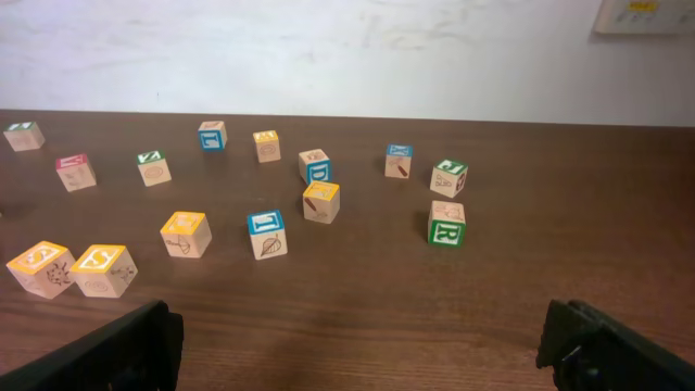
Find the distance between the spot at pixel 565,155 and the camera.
Around 49.2cm
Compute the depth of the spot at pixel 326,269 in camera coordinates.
Around 31.3cm
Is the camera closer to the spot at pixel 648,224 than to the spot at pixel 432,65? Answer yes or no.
Yes
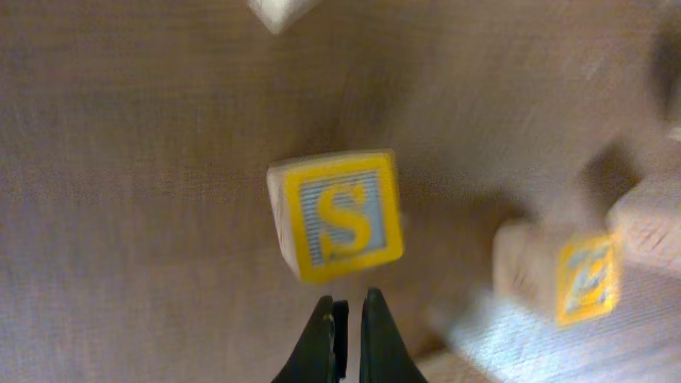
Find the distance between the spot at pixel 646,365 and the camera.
Around 18.9cm
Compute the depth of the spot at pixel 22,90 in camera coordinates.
Around 9.3cm
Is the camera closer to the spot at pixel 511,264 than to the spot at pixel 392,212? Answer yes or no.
No
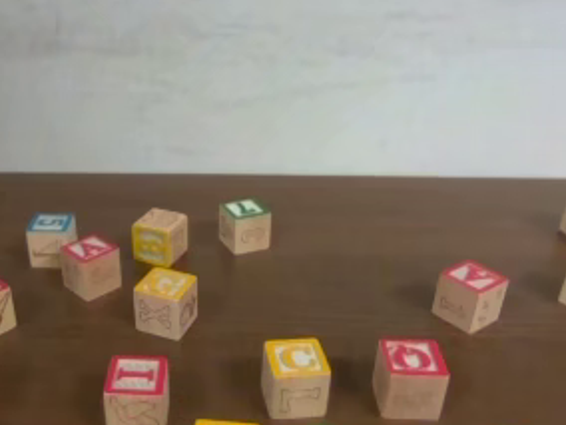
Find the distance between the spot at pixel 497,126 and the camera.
Around 63.2cm
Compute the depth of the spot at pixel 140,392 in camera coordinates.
Around 30.4cm
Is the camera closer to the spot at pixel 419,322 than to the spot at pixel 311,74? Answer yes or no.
Yes
